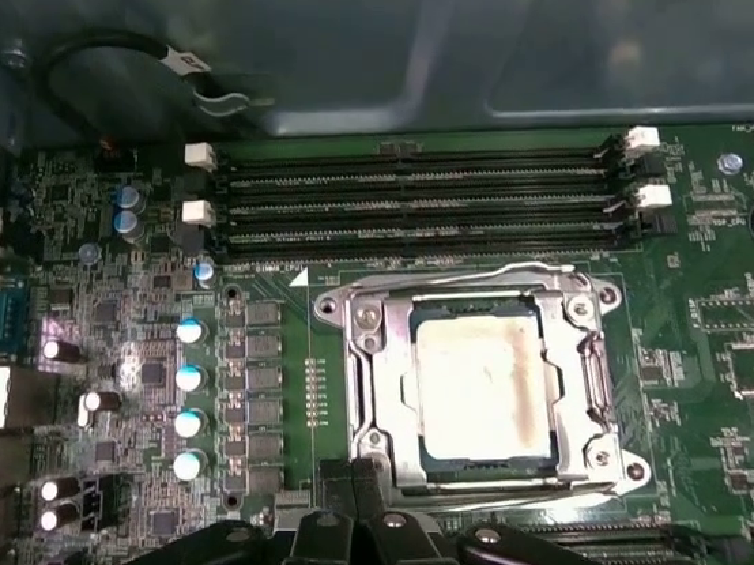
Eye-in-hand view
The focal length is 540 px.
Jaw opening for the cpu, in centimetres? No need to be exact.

4 cm

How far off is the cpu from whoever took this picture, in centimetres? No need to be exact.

17 cm

